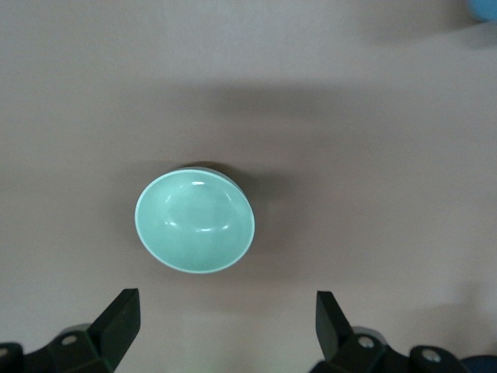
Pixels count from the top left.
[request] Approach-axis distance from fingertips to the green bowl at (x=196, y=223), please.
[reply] Something like 23.0 centimeters.
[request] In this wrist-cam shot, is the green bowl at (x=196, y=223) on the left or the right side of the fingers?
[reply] Left, judging by the image.
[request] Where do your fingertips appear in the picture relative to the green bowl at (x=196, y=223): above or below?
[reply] The fingertips appear below the green bowl at (x=196, y=223) in the picture.
